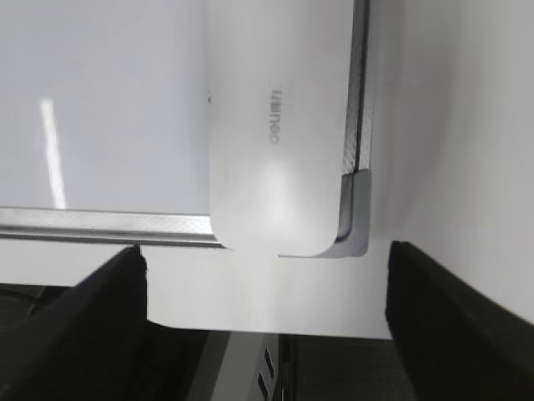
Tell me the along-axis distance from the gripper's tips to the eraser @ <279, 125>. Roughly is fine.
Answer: 0.08 m
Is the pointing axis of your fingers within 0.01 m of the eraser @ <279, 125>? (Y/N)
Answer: N
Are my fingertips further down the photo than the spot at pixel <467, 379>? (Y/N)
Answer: N
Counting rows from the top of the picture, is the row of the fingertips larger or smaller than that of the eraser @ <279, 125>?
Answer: larger
